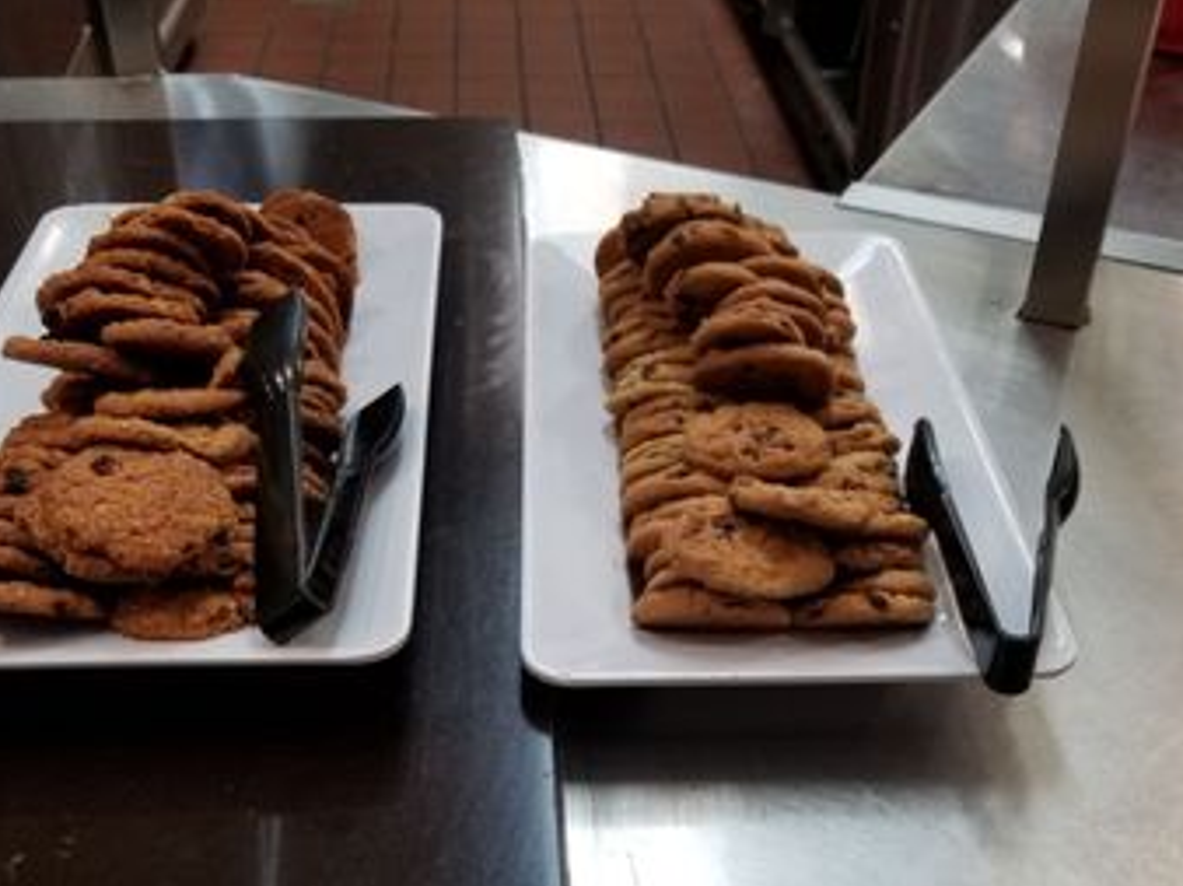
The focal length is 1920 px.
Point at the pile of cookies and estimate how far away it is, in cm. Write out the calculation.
Pixel: (152, 421)
Edges: (33, 614), (295, 190)
Size in pixels = √((295 - 33)² + (614 - 190)²) = 498 px
Actual size ≈ 22.2 cm
Distance = focal length · actual size / size in pixels = 1920 · 22.2 / 498 = 85.6 cm
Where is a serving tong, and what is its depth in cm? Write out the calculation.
Pixel: (278, 478)
Edges: (299, 292), (306, 628)
Size in pixels = √((306 - 299)² + (628 - 292)²) = 336 px
Actual size ≈ 14.6 cm
Distance = focal length · actual size / size in pixels = 1920 · 14.6 / 336 = 83.4 cm
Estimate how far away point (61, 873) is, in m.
0.758
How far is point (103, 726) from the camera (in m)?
0.815
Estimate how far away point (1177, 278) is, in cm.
112.5
